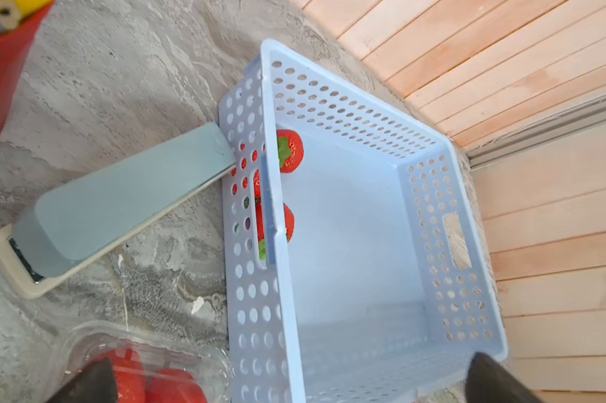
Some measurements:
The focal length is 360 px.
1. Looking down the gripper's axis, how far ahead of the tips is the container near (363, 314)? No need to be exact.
approx. 8 inches
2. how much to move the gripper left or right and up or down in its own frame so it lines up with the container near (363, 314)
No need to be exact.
3 inches to the right and 8 inches down
